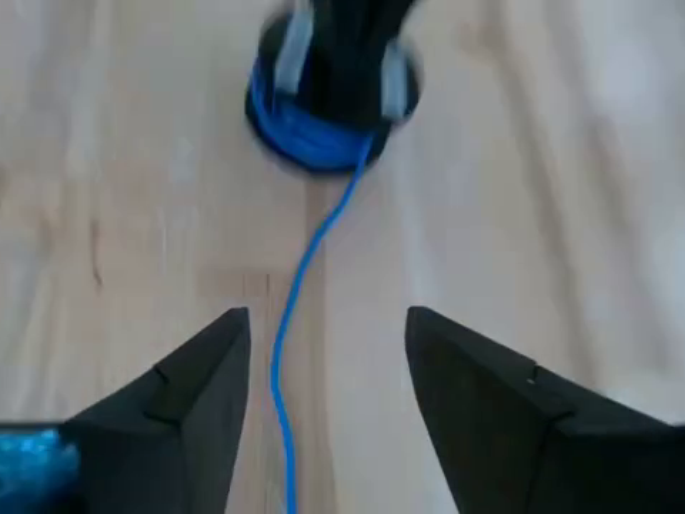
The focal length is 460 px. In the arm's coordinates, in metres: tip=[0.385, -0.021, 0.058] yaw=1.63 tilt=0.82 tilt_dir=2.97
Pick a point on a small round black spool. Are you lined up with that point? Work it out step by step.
Small round black spool: at (338, 92)
Where the gripper would land if it went straight down: (272, 379)
Error right in the image ≈ 0.015 m
Error up in the image ≈ 0.100 m
Image right, in the arm's axes = (cos(yaw), sin(yaw)) = (cos(1.63), sin(1.63)) = (-0.059, 0.998)
Image up, in the arm's axes = (-sin(yaw), cos(yaw)) = (-0.998, -0.059)
Move = error right * image right + error up * image up = 0.015 * (-0.059, 0.998) + 0.100 * (-0.998, -0.059) = (-0.101, 0.009) m
New position = tip + move = (0.385, -0.021) + (-0.101, 0.009) = (0.284, -0.012) m
Length of the move = sqrt((-0.101)^2 + 0.009^2) = 0.101 m
Lined up (within 0.02 m)? 0.101 >= 0.02, so no
